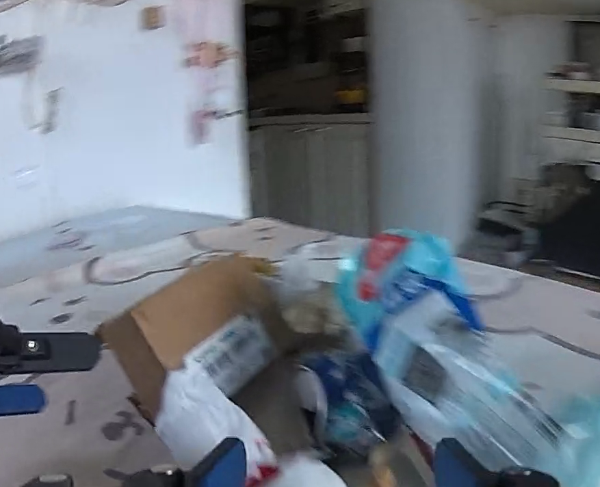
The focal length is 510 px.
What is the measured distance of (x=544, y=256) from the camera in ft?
6.784

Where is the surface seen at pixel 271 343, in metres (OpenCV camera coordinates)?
(-0.022, 0.074, 0.381)

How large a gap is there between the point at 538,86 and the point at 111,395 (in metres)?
2.452

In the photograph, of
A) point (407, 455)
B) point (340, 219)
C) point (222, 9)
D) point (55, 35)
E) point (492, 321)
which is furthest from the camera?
point (340, 219)

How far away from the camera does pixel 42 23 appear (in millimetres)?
1073

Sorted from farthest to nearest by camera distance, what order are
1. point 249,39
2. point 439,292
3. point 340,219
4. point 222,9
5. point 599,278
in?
point 249,39
point 340,219
point 599,278
point 222,9
point 439,292

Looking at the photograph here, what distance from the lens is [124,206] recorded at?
4.329ft

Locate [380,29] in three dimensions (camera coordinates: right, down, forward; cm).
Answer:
(36.8, -106.3, 234.5)

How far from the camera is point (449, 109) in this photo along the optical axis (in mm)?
2181

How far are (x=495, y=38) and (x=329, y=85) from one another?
1.071m

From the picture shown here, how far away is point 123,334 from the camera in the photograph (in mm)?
313

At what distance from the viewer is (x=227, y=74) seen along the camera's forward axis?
4.786 ft

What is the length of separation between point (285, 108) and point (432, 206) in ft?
4.511

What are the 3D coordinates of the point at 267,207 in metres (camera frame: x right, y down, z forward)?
(-0.204, -0.230, 3.250)

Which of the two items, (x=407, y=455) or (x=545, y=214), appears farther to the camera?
(x=545, y=214)

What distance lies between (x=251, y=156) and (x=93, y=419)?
301.1 cm

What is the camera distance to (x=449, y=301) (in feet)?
0.948

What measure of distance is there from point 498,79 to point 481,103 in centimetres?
20.4

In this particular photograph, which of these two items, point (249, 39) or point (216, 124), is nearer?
point (216, 124)

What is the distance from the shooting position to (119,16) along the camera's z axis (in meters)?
1.209

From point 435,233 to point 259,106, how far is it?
183.4 cm

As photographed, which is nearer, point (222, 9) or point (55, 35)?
point (55, 35)

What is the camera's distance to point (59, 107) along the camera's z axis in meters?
1.153
